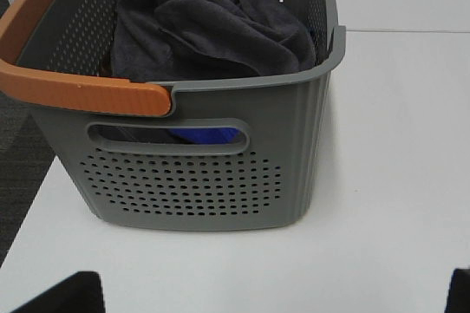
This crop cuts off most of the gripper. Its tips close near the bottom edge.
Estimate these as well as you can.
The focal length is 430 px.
### How far do I shift left or right to line up with the grey perforated basket at [200, 177]? Answer in a sentence.
Relative to the jaws, the side-to-side position of the grey perforated basket at [200, 177] is 60 millimeters to the left.

### gap between jaw tips and the dark charcoal towel at [212, 38]? Answer in a sentence.
The separation between the fingertips and the dark charcoal towel at [212, 38] measures 442 millimeters.

### How far would my fingertips travel in a straight line to get to the orange handle at [79, 90]? Answer in a sentence.
The Euclidean distance from the gripper fingertips to the orange handle at [79, 90] is 233 millimeters.

### Along the gripper's pointing direction, how far is the fingertip plane from the grey perforated basket at [200, 177]? Answer in a sentence.
The approach depth from the fingertips to the grey perforated basket at [200, 177] is about 241 millimeters.

